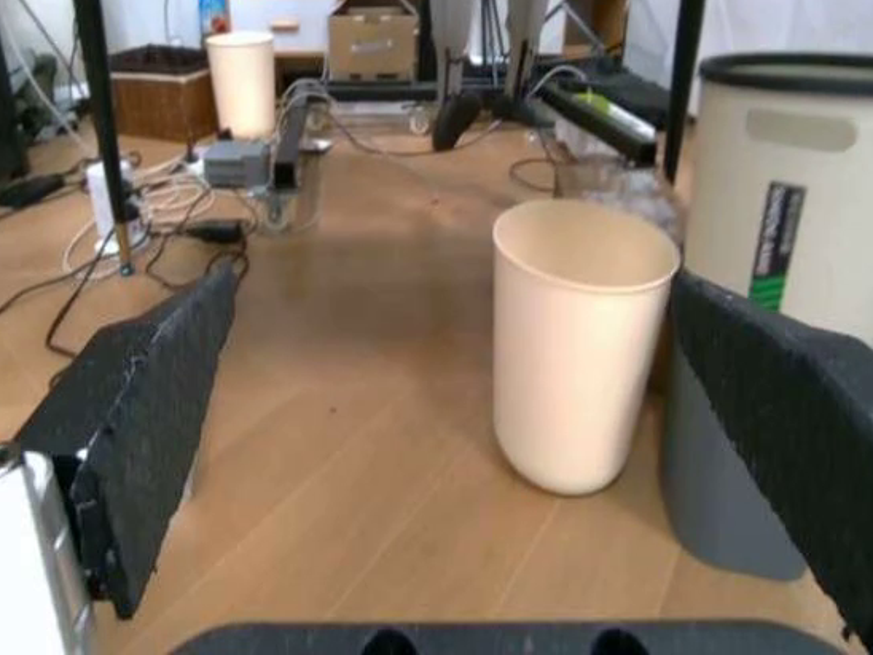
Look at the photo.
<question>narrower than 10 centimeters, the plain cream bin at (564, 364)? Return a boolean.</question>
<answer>false</answer>
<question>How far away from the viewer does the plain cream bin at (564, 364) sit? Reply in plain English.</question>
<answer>Approximately 60.9 centimeters.</answer>
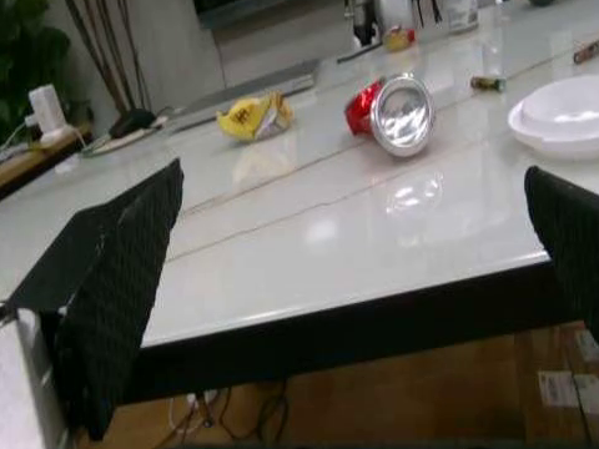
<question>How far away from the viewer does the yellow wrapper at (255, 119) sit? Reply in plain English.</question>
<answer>Approximately 55.4 centimeters.</answer>
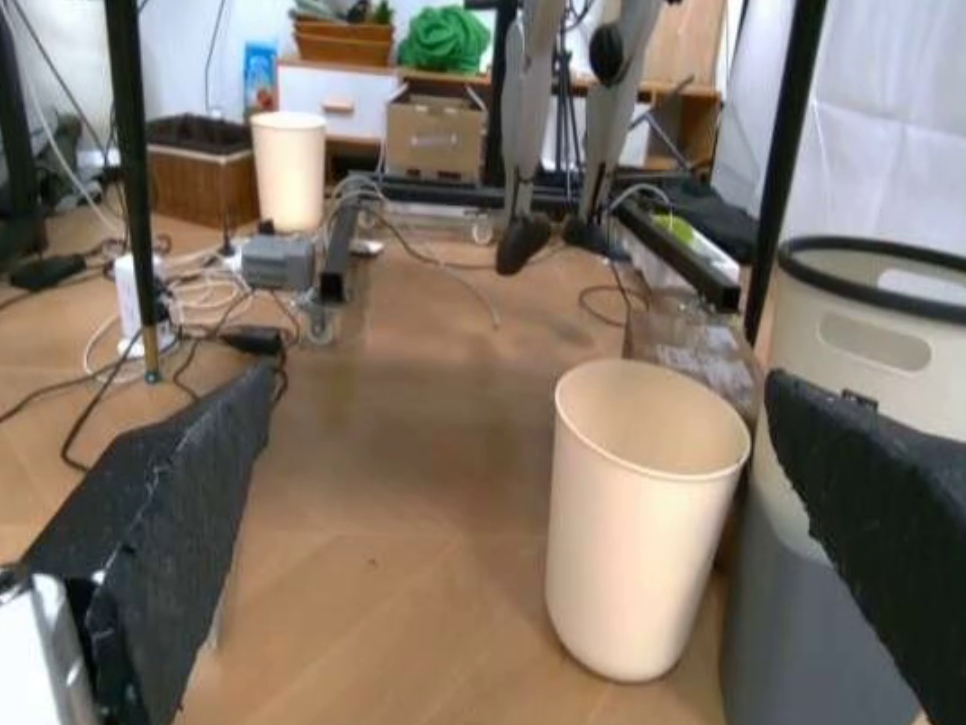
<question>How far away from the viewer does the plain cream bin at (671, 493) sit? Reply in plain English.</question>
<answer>Approximately 61.2 centimeters.</answer>
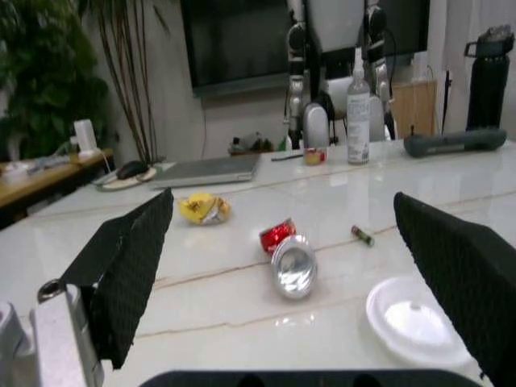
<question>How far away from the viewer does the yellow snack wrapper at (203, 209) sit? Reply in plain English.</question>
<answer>Approximately 51.8 centimeters.</answer>
